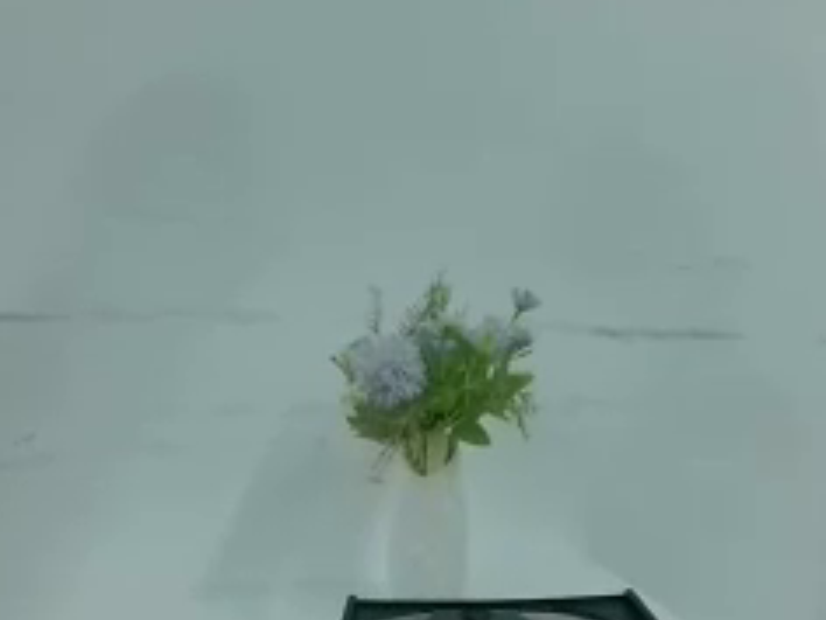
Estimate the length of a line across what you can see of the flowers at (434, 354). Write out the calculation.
Physical size ≈ 15.5 cm
Opposite edges: (430, 475), (437, 279)
Size in pixels = √((437 − 430)² + (475 − 279)²) = 196 px
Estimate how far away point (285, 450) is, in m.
0.513
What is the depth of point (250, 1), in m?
0.474
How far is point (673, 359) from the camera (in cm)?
67.8
